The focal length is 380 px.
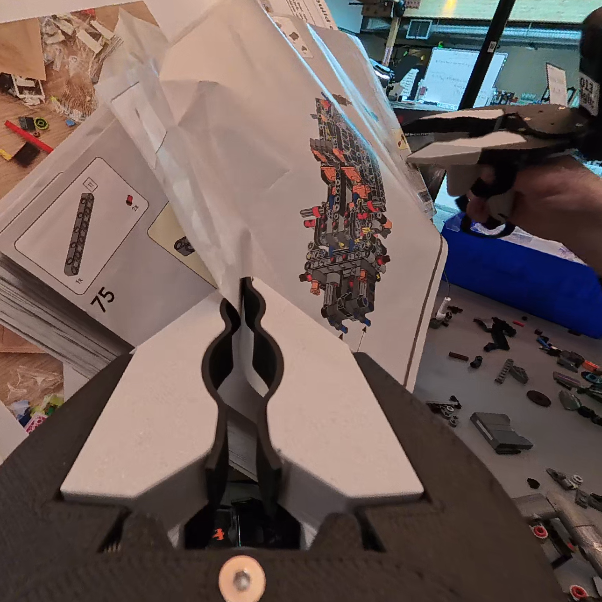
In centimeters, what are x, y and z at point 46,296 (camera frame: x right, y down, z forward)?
(-9.7, -0.2, 13.0)

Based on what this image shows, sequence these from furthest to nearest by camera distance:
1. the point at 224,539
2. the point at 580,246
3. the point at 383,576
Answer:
the point at 580,246 > the point at 224,539 > the point at 383,576

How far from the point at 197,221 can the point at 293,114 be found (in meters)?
0.109

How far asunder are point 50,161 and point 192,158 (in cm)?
5.9

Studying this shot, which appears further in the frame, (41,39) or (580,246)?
(580,246)

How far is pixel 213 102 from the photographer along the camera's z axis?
0.542 ft

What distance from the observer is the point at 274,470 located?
0.068 metres

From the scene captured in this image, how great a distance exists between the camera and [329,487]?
0.064 metres

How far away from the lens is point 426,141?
16.85 inches

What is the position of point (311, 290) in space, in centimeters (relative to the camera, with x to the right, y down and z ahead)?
(0.4, -0.5, 18.7)

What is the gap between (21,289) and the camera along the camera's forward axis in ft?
0.410

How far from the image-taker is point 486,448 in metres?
0.395

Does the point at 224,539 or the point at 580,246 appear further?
the point at 580,246

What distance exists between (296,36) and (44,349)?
0.287 m

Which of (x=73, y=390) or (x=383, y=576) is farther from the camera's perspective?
(x=73, y=390)

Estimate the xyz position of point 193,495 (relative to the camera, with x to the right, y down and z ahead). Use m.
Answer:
(-0.020, 0.036, 0.066)

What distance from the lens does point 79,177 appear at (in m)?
0.145

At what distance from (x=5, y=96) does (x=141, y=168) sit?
2.23 inches

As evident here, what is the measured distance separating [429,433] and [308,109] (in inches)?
7.59

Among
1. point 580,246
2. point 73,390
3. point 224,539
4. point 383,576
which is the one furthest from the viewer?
point 580,246

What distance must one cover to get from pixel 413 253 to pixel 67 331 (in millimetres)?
198

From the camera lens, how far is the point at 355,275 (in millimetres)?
211

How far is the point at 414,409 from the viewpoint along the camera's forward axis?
83mm
